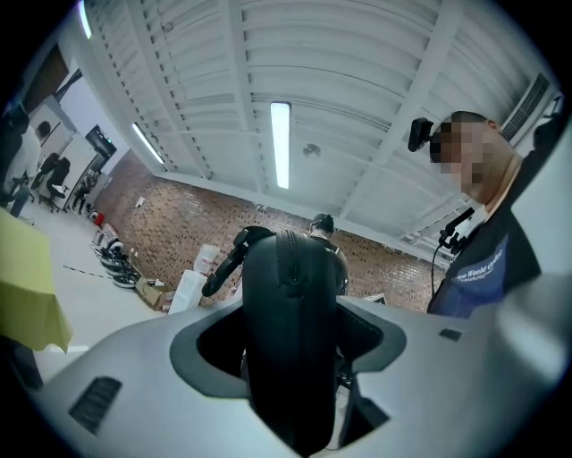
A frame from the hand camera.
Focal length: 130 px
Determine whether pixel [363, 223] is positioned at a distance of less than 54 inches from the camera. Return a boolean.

False

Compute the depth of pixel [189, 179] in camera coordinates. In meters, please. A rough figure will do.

2.90 meters

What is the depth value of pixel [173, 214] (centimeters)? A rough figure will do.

248 centimeters

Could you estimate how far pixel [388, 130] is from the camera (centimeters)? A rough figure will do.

108 centimeters

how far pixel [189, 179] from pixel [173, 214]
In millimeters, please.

1042 millimeters

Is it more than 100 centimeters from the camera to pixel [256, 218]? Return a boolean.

True

